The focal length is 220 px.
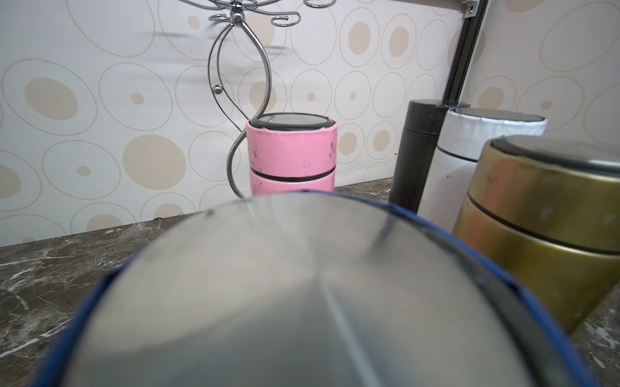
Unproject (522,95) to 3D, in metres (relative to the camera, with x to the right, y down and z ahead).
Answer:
(0.497, -0.213, 0.498)

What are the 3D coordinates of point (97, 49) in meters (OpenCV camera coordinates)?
(-0.327, -0.210, 0.336)

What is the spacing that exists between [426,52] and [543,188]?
0.619 meters

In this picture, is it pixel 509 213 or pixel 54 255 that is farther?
pixel 54 255

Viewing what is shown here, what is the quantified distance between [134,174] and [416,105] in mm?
495

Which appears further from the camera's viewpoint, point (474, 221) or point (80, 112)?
point (80, 112)

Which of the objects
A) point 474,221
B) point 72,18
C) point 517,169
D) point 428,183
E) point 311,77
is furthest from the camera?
point 311,77

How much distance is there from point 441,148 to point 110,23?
0.487m

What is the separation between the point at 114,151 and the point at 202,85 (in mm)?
195

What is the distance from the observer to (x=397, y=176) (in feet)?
0.945

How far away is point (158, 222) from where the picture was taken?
1.381ft

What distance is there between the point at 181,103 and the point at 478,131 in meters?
0.455

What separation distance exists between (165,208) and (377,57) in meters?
0.580

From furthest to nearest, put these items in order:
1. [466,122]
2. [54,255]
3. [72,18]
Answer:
[54,255], [72,18], [466,122]

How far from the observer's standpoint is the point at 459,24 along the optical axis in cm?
55.7

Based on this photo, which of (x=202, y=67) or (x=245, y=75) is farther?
(x=245, y=75)

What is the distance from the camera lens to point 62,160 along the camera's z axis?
0.370 meters

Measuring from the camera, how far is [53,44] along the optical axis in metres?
0.317

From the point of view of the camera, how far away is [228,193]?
506 millimetres

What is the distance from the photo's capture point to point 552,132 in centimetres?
46.2

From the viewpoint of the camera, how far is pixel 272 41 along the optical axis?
1.388ft

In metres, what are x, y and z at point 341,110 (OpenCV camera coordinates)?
(0.084, -0.194, 0.538)

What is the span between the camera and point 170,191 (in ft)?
1.499
